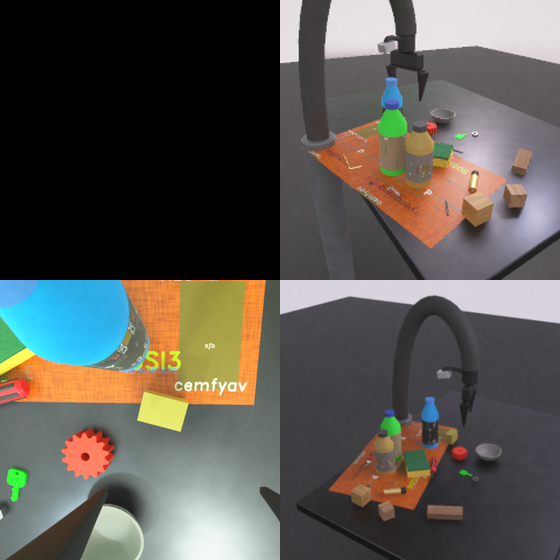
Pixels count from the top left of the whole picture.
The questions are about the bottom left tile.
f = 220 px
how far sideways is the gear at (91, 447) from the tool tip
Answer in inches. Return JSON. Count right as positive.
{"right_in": -3.5}
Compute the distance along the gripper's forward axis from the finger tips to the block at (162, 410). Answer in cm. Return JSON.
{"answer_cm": 5.1}
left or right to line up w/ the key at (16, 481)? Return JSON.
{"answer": "left"}
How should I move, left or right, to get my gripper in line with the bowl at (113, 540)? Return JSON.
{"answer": "left"}
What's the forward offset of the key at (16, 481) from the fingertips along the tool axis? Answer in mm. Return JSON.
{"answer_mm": 88}
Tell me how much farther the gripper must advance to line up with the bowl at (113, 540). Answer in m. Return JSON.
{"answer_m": 0.084}
